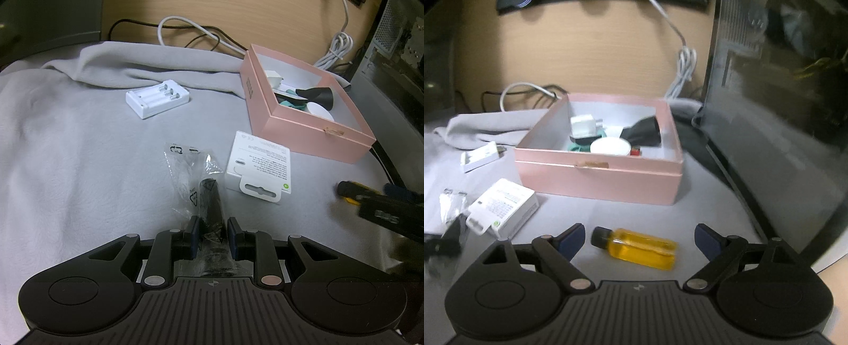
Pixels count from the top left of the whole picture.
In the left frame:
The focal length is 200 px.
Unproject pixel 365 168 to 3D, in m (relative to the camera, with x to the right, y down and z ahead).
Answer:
(0.278, -0.017, 0.289)

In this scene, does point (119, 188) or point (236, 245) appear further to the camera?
point (119, 188)

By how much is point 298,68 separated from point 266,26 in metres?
0.126

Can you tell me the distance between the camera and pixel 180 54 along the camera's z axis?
281 millimetres

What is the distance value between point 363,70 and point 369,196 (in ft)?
1.202

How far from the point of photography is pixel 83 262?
62 mm

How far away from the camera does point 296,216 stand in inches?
7.80

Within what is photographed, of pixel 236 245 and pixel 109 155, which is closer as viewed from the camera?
pixel 236 245

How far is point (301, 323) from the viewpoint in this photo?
0.130 feet

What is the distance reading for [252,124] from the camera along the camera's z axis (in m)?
0.262

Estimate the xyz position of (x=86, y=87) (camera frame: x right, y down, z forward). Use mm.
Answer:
(-204, -144, 243)

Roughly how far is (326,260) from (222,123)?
0.219m

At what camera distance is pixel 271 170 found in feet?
0.636

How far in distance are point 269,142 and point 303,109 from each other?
0.389ft

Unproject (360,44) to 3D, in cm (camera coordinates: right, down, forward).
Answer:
(40.2, -36.9, 34.0)

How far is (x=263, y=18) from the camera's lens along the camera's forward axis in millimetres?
318

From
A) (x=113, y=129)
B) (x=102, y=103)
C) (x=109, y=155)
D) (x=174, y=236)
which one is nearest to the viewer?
(x=174, y=236)

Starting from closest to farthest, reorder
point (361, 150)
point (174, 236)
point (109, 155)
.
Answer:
point (174, 236) < point (109, 155) < point (361, 150)

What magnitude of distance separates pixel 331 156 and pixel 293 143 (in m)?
0.082

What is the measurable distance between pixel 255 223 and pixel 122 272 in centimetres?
14.2

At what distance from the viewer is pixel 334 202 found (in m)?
0.223

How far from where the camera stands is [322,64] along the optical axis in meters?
0.383

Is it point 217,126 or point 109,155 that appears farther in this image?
point 217,126
